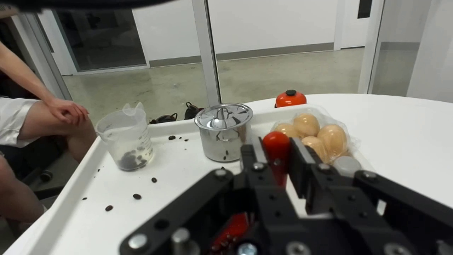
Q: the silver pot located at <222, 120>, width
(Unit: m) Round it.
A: 0.08 m
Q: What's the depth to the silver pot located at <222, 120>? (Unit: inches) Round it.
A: 16 in
